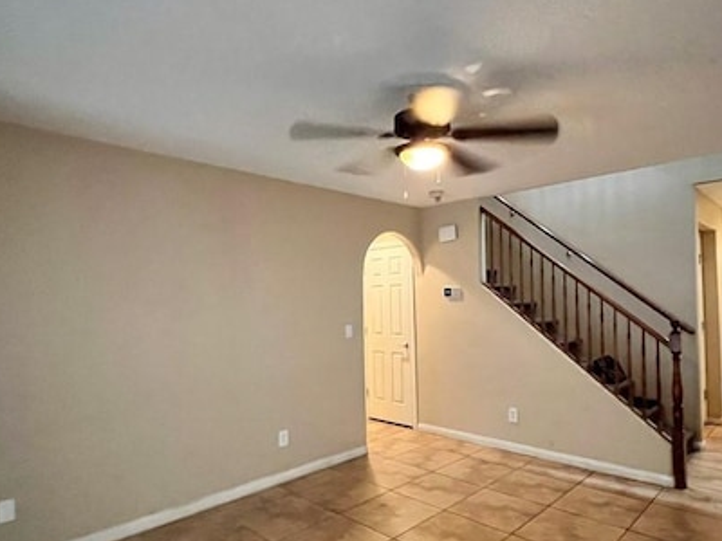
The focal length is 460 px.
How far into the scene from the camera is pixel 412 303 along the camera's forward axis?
17.0 feet

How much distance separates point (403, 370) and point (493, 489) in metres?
2.05

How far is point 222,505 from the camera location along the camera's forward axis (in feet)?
11.0

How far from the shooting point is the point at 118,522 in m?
2.94

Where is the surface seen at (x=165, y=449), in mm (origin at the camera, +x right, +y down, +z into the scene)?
(-1308, 1226, 3168)

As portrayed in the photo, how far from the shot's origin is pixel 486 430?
4422 millimetres

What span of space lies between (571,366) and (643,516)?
1.30 metres

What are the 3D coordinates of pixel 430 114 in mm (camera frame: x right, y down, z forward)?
(355, -761, 2292)

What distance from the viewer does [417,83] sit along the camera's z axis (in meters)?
2.18

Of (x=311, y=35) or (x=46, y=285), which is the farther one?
(x=46, y=285)

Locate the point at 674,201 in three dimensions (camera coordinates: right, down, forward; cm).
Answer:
(295, -65, 414)

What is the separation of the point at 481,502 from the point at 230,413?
195 cm

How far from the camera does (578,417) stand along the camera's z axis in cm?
377

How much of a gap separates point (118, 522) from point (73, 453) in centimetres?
54

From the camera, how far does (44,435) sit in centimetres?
274

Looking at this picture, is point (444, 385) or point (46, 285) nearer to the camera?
point (46, 285)

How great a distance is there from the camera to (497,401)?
4.34m

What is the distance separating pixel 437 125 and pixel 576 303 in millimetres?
3011

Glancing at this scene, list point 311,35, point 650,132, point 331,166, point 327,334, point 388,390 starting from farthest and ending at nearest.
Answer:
1. point 388,390
2. point 327,334
3. point 331,166
4. point 650,132
5. point 311,35

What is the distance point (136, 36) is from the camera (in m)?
1.89

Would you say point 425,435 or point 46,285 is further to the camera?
point 425,435

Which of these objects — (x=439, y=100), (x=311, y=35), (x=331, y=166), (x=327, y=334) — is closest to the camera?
(x=311, y=35)

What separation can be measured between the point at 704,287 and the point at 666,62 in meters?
4.05
